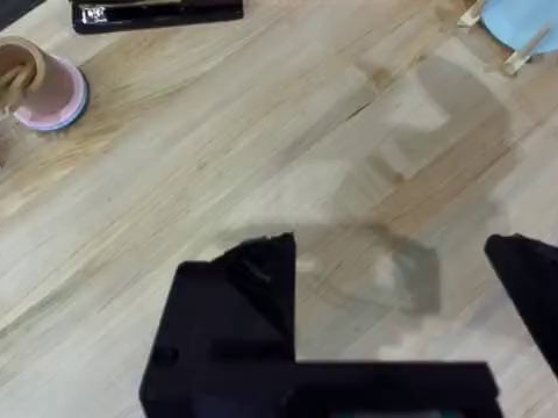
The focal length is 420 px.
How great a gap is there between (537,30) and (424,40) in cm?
10.9

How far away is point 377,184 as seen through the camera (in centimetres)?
44.1

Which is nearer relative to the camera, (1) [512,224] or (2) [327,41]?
(1) [512,224]

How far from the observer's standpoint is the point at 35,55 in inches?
15.68

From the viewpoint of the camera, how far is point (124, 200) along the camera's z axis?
446 millimetres

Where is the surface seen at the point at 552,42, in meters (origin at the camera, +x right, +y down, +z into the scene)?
(0.271, -0.165, 0.409)

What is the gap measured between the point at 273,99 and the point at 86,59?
0.210 meters

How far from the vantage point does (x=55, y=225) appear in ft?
1.457

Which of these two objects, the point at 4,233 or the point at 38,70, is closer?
the point at 38,70

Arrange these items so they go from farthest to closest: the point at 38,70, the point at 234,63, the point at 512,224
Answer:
1. the point at 234,63
2. the point at 512,224
3. the point at 38,70

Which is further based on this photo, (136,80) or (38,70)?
(136,80)

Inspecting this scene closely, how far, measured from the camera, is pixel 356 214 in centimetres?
43.7

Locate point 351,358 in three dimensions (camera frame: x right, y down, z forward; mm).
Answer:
(72, 148, 416)

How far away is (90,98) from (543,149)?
0.489 meters

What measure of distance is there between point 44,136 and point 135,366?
258 mm

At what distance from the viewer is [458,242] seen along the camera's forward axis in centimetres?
42.9

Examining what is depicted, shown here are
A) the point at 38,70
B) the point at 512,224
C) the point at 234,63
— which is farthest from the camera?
the point at 234,63

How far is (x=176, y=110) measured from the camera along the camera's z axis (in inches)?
18.12

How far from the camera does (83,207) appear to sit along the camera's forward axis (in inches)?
17.58

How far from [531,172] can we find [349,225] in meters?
0.202

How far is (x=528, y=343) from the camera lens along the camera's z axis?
16.18 inches

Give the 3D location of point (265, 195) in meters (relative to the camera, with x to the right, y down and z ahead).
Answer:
(-0.014, -0.014, 0.443)

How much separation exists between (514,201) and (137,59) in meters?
0.431
